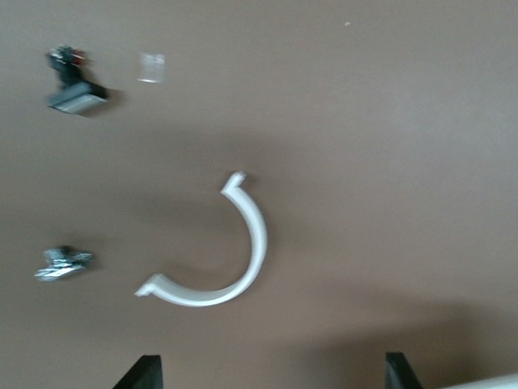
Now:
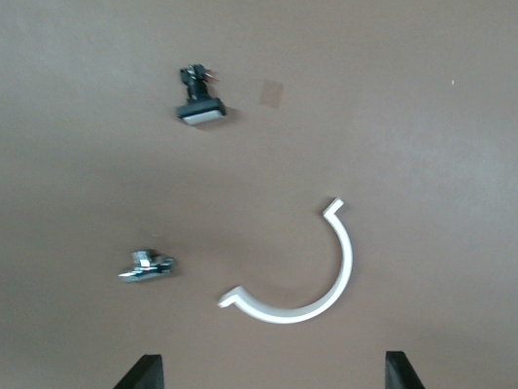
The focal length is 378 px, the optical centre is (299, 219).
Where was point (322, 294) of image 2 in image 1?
[242, 271]
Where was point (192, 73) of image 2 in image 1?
[59, 57]
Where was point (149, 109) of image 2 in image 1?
[28, 102]
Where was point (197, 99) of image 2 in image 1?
[67, 86]
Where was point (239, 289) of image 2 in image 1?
[158, 276]
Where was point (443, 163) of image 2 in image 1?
[349, 118]
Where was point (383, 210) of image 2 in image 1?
[291, 177]
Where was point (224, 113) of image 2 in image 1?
[105, 96]
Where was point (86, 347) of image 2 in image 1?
[25, 347]
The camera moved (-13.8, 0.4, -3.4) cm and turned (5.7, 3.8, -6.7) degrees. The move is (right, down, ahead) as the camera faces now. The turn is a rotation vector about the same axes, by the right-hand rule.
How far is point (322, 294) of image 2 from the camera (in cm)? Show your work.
Same point in image 1: (242, 271)
Lens distortion: small
With the camera's turn undone = (242, 271) rotated by (-5.7, -3.8, 6.7) degrees = (207, 302)
Disparity in x = 207 - 322 = -115 px
Pixels from centre = 207 - 299 = -92 px
Depth = (focal length · move right - pixels from centre · move ahead) / disparity = (378 · (-13.8) - (-92) · (-3.4)) / (-115) = (-5216.4 - 312.8) / (-115) = -5529.2 / (-115) = 48.1 cm
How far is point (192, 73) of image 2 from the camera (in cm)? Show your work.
Same point in image 1: (59, 57)
Lens distortion: small
With the camera's turn undone = (59, 57) rotated by (-5.7, -3.8, 6.7) degrees = (52, 66)
Disparity in x = 52 - 192 = -140 px
Pixels from centre = 52 - 299 = -247 px
Depth = (focal length · move right - pixels from centre · move ahead) / disparity = (378 · (-13.8) - (-247) · (-3.4)) / (-140) = (-5216.4 - 839.8) / (-140) = -6056.2 / (-140) = 43.3 cm
